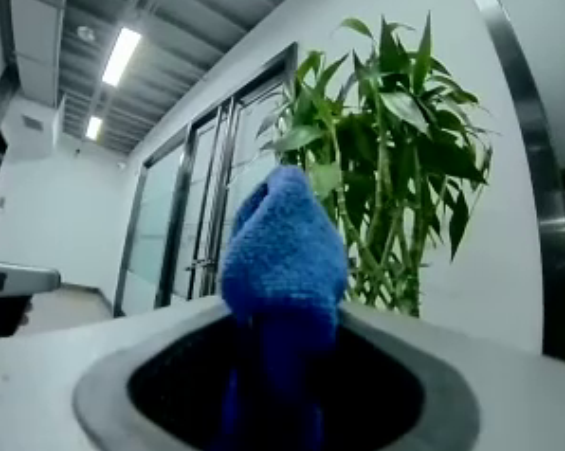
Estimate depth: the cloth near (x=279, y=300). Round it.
That's 8 cm.
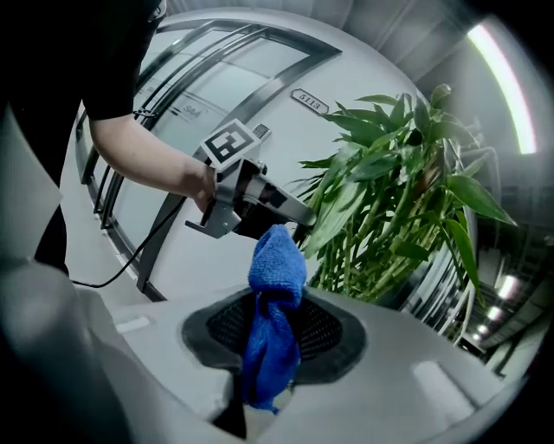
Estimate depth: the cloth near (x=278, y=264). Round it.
That's 8 cm.
